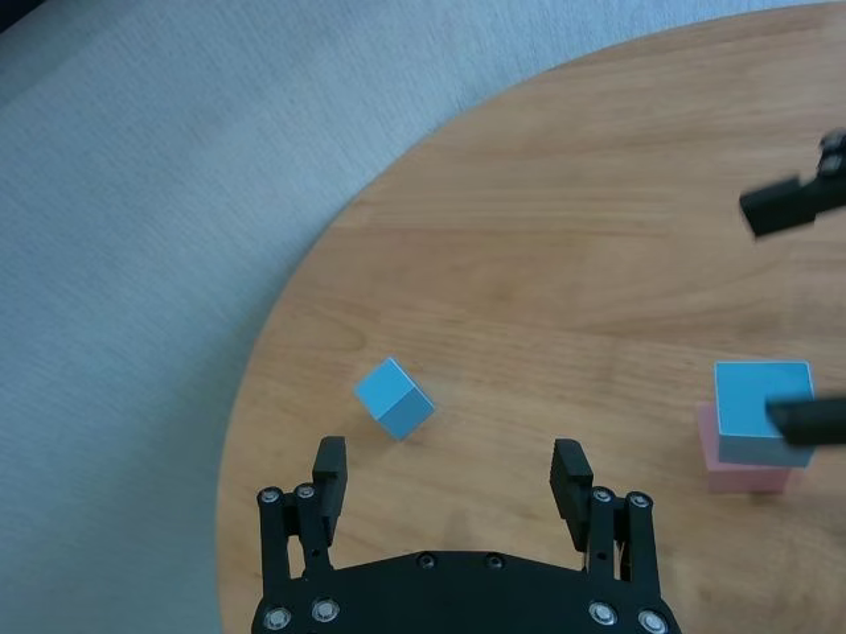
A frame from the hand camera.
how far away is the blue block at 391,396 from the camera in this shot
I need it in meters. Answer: 0.295
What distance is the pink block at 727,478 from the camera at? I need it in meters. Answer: 0.213
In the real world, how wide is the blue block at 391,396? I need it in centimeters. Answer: 2.9
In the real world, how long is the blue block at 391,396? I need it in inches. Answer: 1.6
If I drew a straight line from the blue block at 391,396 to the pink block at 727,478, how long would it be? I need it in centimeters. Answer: 16.6
